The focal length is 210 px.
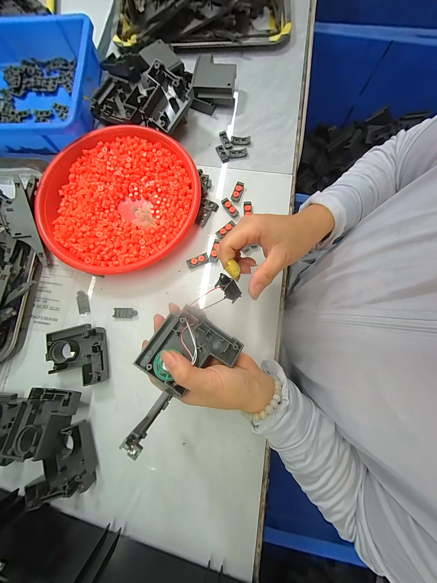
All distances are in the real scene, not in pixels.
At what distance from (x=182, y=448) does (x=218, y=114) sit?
0.551 metres

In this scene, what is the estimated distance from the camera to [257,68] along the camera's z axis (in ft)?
1.330

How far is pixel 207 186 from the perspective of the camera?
0.348 meters

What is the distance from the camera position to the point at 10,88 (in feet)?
1.321

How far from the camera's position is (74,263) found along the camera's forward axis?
301mm

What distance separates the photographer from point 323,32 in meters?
0.517

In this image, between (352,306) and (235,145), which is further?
(235,145)

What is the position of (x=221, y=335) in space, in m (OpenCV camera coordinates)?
(0.003, 0.047, 0.221)

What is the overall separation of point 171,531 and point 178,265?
0.348 m

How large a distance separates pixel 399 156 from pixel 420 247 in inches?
6.97

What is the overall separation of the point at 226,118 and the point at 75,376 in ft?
1.672

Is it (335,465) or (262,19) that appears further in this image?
(262,19)

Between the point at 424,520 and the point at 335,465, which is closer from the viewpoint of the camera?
the point at 424,520

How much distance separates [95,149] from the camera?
0.352 m

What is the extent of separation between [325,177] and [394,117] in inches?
9.38

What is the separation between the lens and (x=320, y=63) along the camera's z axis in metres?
0.554

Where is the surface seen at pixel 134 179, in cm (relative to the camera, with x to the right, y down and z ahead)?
(-14.0, -18.6, 34.4)

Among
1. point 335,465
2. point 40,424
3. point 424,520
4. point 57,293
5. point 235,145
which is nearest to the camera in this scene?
point 424,520

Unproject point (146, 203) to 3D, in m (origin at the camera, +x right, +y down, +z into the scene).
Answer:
(-0.119, -0.146, 0.344)

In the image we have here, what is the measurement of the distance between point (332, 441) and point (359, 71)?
0.897 m

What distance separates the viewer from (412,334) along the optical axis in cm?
15.0

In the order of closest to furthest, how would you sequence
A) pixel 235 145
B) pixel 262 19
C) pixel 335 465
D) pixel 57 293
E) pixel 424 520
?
pixel 424 520 → pixel 335 465 → pixel 57 293 → pixel 235 145 → pixel 262 19

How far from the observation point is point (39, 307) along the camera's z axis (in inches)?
12.70
